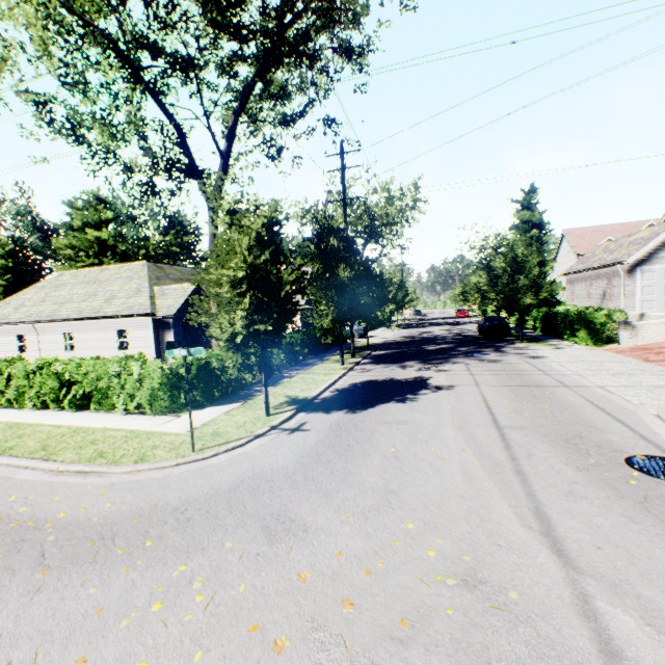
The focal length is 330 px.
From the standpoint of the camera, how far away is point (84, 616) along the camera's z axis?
11.3 feet

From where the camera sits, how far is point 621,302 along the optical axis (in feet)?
71.1

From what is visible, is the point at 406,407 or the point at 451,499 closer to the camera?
the point at 451,499

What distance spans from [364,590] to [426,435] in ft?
14.7

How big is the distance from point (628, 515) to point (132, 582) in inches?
250

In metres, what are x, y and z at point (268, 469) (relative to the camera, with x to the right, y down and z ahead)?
(-1.24, 2.65, 6.45)

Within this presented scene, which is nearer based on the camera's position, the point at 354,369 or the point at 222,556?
the point at 222,556

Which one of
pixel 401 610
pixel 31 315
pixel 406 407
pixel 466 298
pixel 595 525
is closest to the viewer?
pixel 401 610

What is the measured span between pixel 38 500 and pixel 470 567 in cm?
704

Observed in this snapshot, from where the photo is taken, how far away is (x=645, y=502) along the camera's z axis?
475 cm

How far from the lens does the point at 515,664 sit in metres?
2.76

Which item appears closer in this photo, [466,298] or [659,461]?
[659,461]

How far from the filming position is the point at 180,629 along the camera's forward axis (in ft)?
10.7

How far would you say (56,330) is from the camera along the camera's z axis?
24250 mm

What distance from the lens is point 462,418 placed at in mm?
8625

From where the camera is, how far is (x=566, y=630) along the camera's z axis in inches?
119

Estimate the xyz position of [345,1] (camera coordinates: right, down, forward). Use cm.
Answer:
(64, -1620, 1628)

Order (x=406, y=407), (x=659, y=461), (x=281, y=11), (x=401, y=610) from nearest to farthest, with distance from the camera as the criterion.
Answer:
(x=401, y=610)
(x=659, y=461)
(x=406, y=407)
(x=281, y=11)

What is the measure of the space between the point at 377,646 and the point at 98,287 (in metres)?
30.5

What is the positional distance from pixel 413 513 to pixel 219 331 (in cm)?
602

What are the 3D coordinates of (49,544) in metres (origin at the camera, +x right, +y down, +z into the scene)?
(-3.93, 2.95, 4.61)

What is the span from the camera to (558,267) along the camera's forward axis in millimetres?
53500

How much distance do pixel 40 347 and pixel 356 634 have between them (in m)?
30.9
